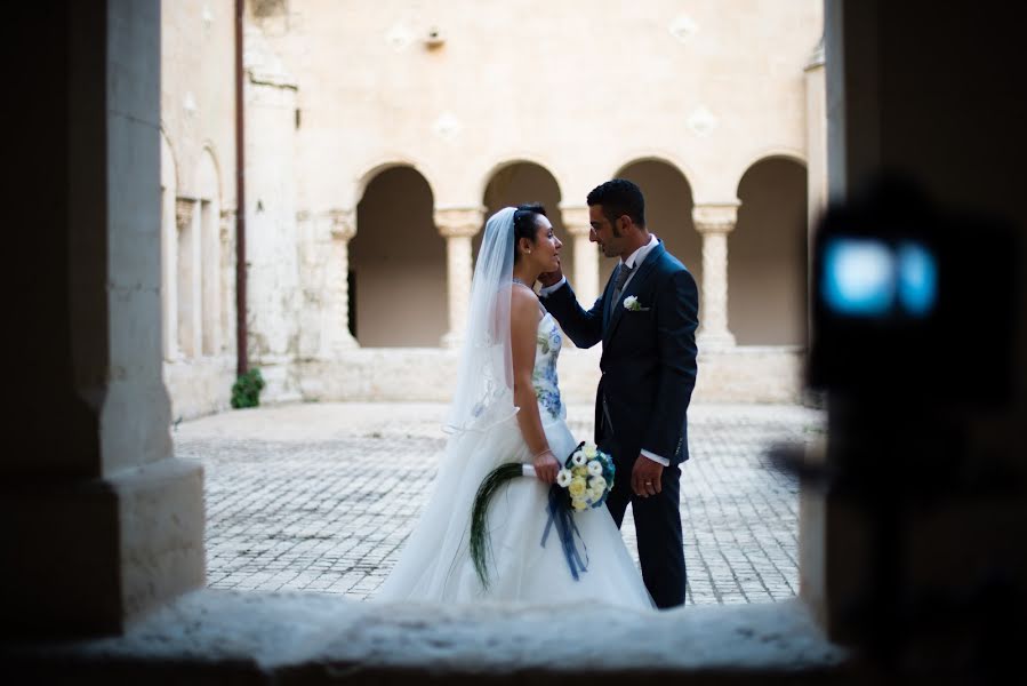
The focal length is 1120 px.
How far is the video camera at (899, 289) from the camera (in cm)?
145.8
